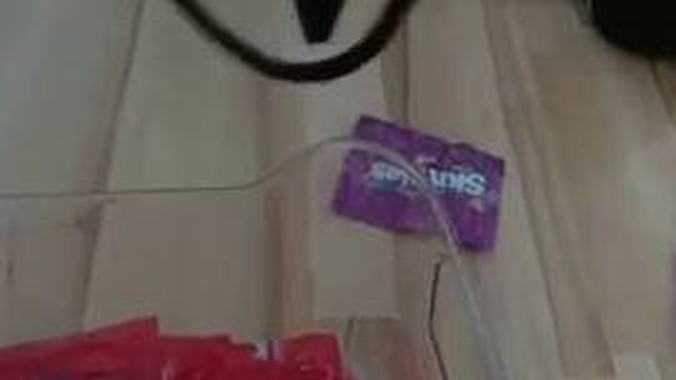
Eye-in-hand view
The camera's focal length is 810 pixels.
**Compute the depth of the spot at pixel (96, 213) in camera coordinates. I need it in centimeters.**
roughly 39.3 centimeters

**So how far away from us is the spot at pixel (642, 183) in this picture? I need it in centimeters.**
roughly 45.1 centimeters

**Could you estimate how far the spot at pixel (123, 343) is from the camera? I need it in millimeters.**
roughly 319 millimeters

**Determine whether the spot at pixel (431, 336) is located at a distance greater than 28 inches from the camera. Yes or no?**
no

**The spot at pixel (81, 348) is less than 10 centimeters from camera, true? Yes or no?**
no

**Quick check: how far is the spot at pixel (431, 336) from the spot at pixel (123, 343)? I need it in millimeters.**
roughly 128 millimeters

